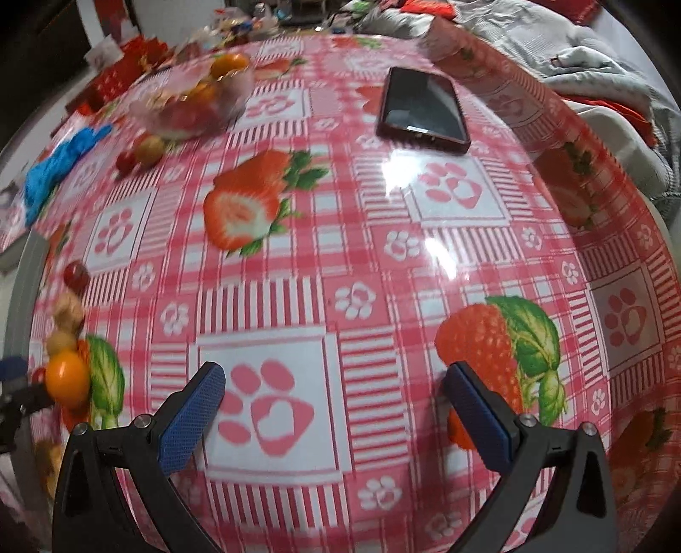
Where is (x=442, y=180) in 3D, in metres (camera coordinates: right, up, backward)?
(0.074, 0.076, -0.159)

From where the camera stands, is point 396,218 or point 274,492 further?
point 396,218

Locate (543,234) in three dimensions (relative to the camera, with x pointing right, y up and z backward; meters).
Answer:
(0.155, 0.042, -0.145)

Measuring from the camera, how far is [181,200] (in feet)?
0.500

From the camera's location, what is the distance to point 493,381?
10.9 centimetres

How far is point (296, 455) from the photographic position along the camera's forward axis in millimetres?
97

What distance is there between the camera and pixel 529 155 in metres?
0.180

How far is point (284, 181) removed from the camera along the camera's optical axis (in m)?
0.155

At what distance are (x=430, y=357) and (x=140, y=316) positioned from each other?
0.158 metres

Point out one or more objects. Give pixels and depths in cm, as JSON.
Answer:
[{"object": "black phone", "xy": [423, 109], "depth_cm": 18.3}]

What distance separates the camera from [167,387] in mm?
107

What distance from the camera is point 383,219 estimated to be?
144 millimetres

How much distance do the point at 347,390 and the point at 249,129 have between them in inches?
8.15

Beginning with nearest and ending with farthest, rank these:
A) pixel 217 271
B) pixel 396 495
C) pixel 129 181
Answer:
pixel 396 495 < pixel 217 271 < pixel 129 181

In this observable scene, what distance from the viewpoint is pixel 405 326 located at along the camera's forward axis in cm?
12.0

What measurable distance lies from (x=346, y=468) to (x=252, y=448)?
0.042 metres

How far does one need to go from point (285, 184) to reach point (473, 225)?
12.1 centimetres

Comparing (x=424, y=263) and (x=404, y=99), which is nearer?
(x=424, y=263)
